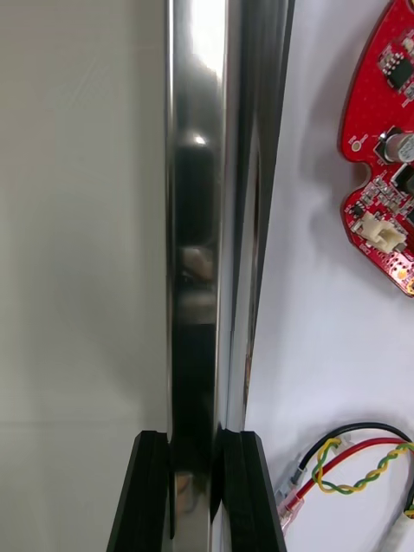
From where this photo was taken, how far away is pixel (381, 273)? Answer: 4.2 inches
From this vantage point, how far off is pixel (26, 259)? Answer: 4.0 inches
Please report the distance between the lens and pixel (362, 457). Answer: 5.0 inches
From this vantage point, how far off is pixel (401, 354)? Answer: 4.5 inches
